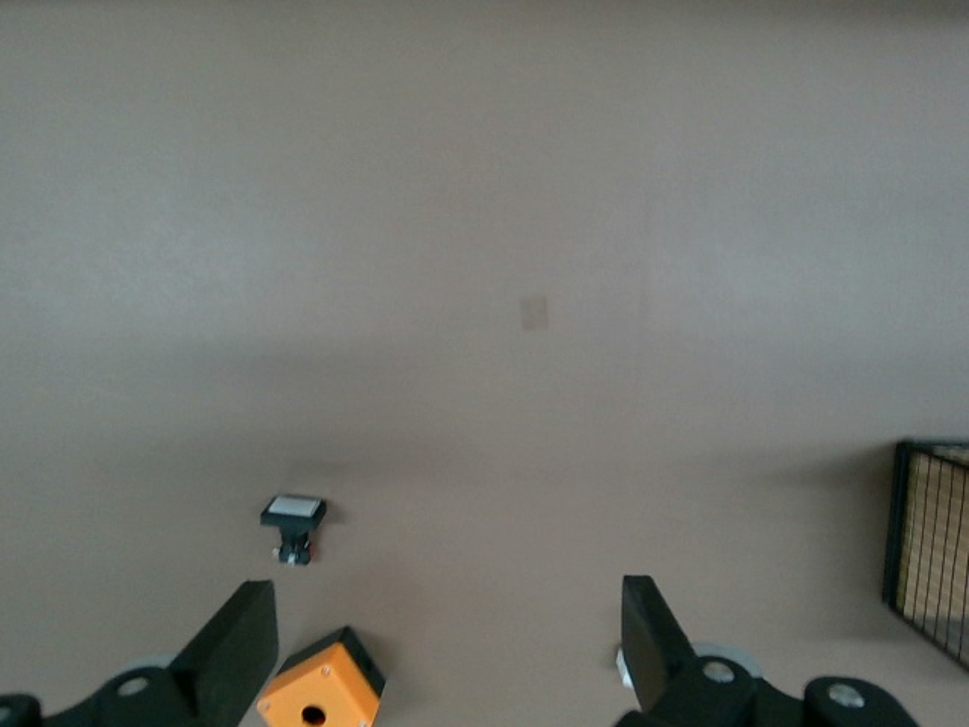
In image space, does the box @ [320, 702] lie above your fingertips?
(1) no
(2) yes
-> (1)
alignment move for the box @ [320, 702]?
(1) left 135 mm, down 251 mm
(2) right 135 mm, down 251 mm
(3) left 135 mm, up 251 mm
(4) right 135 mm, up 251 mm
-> (1)
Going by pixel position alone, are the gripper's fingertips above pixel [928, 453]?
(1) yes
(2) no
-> (2)
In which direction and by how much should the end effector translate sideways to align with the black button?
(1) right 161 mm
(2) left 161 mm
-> (2)
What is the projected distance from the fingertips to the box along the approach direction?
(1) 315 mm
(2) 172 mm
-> (1)
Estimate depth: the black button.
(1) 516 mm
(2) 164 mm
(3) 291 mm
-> (1)
